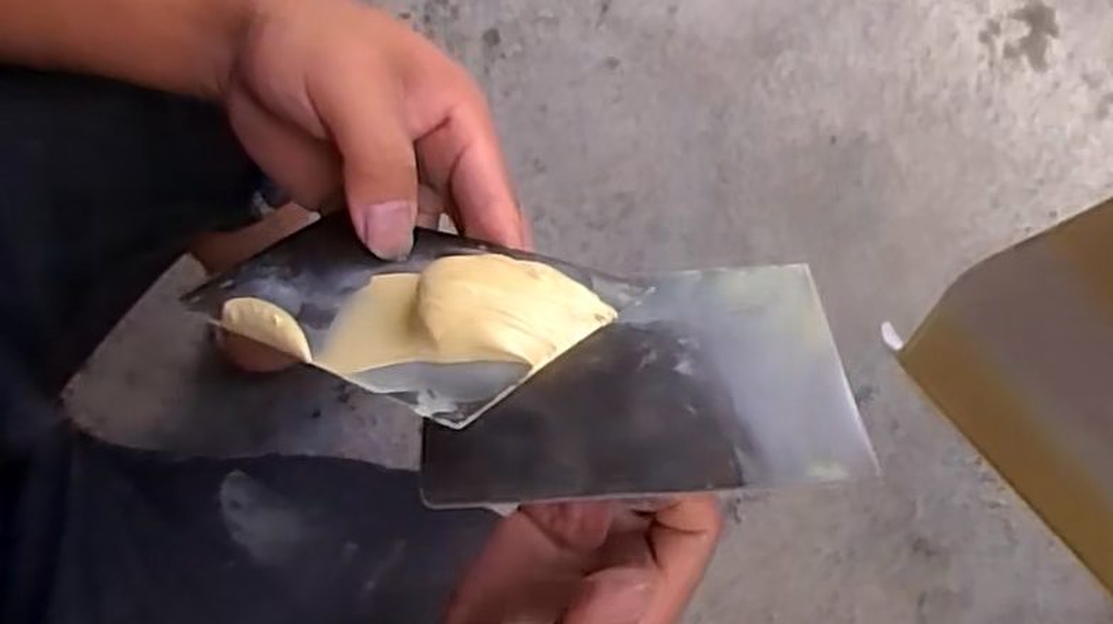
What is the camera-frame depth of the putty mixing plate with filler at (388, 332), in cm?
28.0
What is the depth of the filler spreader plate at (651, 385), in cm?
29.4
